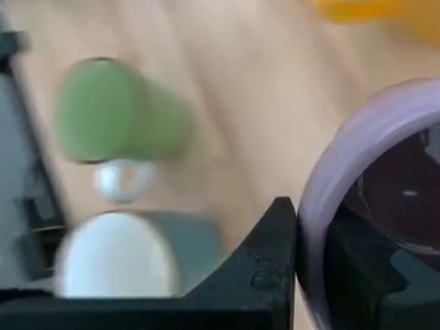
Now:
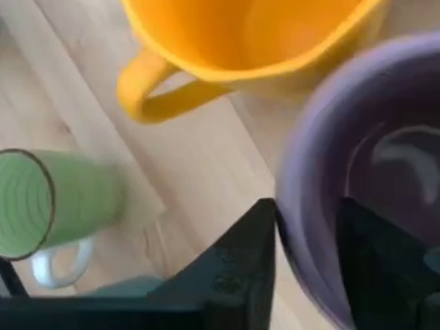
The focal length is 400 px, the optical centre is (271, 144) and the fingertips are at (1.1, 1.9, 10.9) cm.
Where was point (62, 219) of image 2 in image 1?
[139, 135]
